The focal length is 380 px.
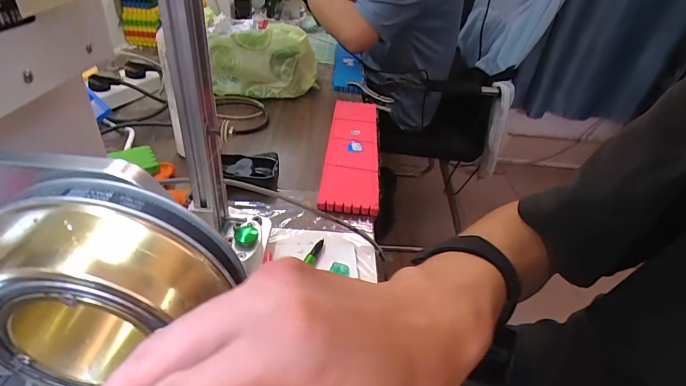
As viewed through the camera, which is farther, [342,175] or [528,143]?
[528,143]

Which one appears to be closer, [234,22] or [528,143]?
[234,22]

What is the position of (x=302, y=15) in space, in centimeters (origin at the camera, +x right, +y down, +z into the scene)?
(-13.2, -57.8, 123.4)

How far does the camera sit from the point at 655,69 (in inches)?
60.92

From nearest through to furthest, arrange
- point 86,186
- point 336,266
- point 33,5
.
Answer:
point 86,186 → point 33,5 → point 336,266

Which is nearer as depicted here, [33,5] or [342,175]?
[33,5]

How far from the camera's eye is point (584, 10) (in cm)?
128.6

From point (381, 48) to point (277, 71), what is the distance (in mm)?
326

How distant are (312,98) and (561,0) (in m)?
0.631

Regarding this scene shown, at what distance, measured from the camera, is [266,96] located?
764mm

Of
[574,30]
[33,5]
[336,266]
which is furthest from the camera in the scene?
[574,30]

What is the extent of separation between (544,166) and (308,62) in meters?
1.433

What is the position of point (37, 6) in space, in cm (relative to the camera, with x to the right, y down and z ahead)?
(-19.5, -11.9, 24.2)

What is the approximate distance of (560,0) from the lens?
88.5cm

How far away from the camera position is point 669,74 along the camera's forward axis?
1.413 meters

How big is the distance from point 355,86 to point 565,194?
1.989ft

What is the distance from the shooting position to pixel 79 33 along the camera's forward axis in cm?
28.6

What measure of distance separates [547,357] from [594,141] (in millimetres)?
1699

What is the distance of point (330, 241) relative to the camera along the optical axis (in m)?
0.446

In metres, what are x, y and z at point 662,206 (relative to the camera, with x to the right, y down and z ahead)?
(0.203, 0.009, 0.241)

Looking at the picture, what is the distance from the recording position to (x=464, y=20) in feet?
3.502

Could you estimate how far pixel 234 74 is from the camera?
73.2 cm

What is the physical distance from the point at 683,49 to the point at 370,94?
1.297 meters
